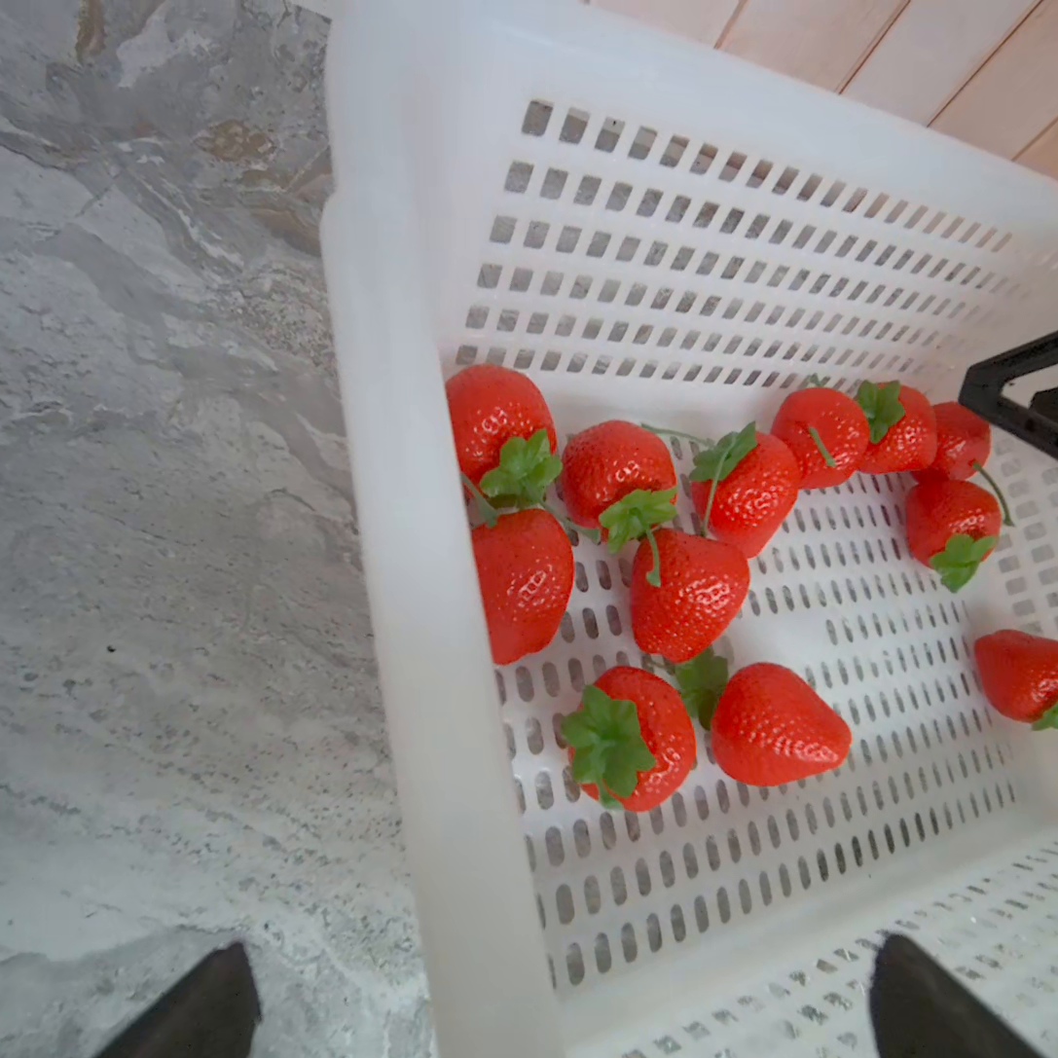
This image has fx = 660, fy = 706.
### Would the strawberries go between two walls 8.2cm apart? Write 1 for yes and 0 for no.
1

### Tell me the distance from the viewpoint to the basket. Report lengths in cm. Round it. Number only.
10

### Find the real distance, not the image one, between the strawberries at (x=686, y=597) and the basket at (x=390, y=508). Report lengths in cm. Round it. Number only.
12

